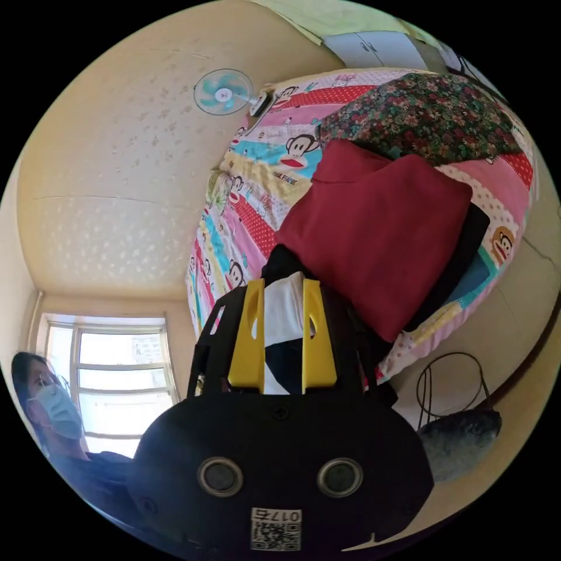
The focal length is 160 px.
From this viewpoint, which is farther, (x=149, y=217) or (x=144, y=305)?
(x=144, y=305)

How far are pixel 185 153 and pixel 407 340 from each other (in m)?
1.46

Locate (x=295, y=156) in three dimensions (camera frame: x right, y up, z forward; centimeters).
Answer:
(4.8, 41.2, 41.6)

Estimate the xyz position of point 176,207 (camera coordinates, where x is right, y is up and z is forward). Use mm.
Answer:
(-850, 655, 1088)

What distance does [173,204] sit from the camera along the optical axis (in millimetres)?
1052

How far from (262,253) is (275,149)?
1.378 ft

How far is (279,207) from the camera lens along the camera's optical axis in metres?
0.48

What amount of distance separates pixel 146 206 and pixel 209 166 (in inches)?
23.05

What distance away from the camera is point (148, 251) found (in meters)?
1.25

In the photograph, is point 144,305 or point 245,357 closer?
point 245,357

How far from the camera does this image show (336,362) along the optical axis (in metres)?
0.07

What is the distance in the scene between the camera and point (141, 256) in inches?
49.08

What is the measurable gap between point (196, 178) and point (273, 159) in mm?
843

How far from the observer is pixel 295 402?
4.7 cm

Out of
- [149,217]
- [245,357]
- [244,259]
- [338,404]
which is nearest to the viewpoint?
[338,404]

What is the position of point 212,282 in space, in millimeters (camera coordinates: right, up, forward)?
(-427, 34, 974)

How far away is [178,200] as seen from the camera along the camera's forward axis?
1050mm

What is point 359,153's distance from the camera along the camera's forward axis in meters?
0.15

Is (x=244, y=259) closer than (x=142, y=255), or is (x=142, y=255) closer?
(x=244, y=259)

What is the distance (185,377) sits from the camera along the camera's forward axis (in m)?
1.45

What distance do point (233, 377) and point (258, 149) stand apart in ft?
2.87

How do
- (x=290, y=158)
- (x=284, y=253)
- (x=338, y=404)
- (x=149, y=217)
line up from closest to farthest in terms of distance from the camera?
1. (x=338, y=404)
2. (x=284, y=253)
3. (x=290, y=158)
4. (x=149, y=217)

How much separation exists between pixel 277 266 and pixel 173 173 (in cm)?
123.0
